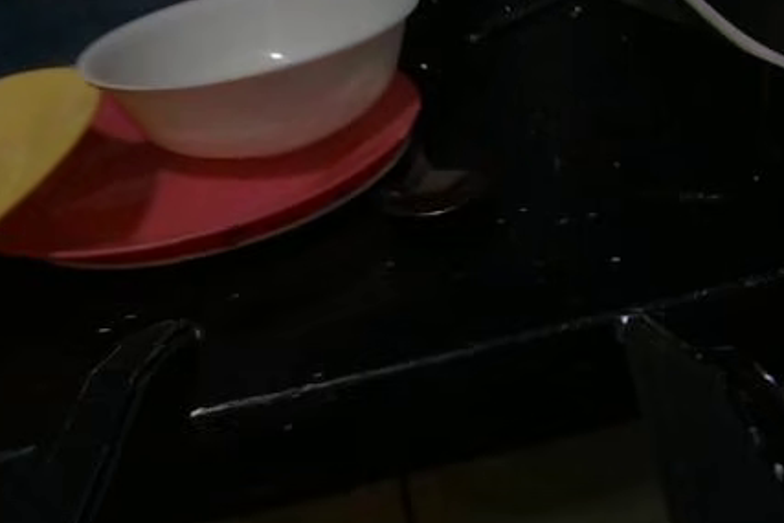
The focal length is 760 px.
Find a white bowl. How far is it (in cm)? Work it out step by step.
Pixel: (195, 89)
Opposite edges: (115, 96), (399, 46)
Span in the image = √((399 - 115)² + (96 - 46)²) = 288 px
Real span ≈ 11.6 cm
Distance = focal length · real span / span in the image = 760 · 11.6 / 288 = 30.6 cm
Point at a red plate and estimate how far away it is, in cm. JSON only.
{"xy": [125, 202], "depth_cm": 31.8}
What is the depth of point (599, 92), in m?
0.363
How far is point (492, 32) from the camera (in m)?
0.489
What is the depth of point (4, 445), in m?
0.206
